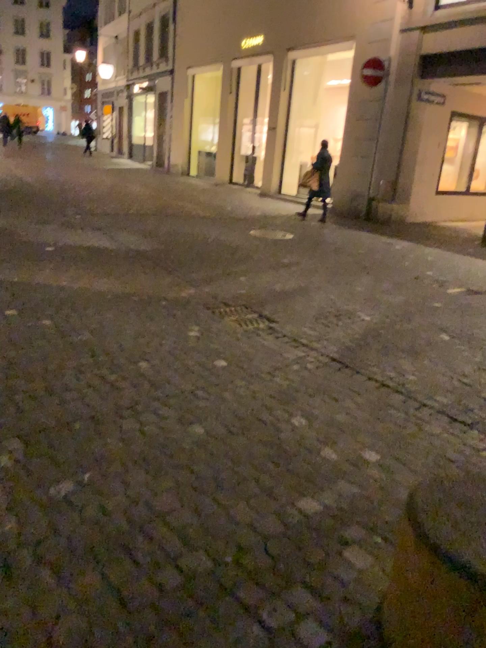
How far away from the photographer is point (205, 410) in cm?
273

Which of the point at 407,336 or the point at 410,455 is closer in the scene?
the point at 410,455

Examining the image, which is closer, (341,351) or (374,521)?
(374,521)

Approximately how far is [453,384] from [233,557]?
2.10 metres

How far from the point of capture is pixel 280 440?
2504 millimetres

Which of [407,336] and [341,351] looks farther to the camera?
[407,336]

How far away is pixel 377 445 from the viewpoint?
2.55 m

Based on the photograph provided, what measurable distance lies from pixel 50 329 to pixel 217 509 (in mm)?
2140

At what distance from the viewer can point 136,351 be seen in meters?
3.40

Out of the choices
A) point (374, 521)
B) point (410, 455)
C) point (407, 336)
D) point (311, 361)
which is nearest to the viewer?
point (374, 521)

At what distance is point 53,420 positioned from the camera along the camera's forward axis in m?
2.49

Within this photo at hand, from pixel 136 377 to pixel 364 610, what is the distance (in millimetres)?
1832

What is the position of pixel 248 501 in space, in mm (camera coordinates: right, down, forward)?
(23, 697, 2027)

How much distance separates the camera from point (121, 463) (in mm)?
2203

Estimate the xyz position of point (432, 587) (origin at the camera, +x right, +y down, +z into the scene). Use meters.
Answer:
(0.46, 0.65, 1.29)

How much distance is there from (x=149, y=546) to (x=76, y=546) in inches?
9.2

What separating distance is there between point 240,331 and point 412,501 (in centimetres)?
265

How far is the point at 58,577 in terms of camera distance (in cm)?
160

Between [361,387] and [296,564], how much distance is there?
163 cm

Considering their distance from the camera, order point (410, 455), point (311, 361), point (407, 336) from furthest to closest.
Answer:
point (407, 336), point (311, 361), point (410, 455)

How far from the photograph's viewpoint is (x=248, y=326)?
13.5 ft

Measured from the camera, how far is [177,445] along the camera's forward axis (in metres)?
2.37

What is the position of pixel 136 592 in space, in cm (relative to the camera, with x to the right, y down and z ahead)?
(-31, 80, 157)
